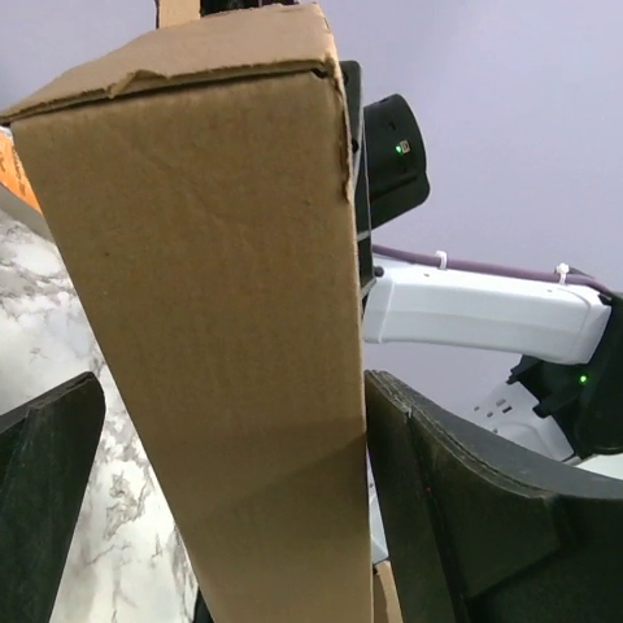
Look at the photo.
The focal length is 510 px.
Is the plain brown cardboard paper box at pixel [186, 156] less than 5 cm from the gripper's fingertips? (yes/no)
no
